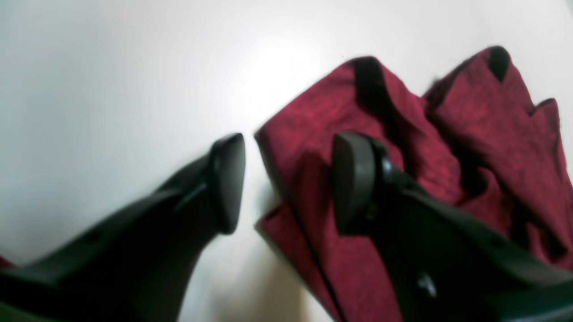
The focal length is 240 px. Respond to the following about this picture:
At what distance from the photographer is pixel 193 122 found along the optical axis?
11.2 centimetres

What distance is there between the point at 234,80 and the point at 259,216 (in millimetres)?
68

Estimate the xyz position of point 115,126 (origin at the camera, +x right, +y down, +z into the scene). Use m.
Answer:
(-0.073, -0.016, 0.100)

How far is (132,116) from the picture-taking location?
103mm

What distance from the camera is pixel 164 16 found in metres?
0.108

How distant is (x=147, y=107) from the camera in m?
0.105

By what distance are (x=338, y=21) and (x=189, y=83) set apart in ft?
0.298

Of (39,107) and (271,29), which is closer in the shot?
(39,107)

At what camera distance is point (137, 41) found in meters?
0.104

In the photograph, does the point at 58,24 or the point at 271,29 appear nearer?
the point at 58,24

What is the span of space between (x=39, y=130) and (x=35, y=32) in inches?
1.51

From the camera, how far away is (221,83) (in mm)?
116

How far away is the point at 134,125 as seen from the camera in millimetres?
103

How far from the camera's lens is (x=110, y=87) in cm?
10.0

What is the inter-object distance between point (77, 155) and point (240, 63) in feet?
0.262

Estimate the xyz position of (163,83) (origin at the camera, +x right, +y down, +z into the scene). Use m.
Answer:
(-0.057, -0.035, 0.107)

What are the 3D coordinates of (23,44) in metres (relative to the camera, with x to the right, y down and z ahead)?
(-0.103, -0.046, 0.091)

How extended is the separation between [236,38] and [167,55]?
3.3cm

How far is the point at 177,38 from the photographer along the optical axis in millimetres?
110

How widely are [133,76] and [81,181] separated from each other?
1.89 inches

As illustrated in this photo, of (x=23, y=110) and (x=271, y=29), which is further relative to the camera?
(x=271, y=29)
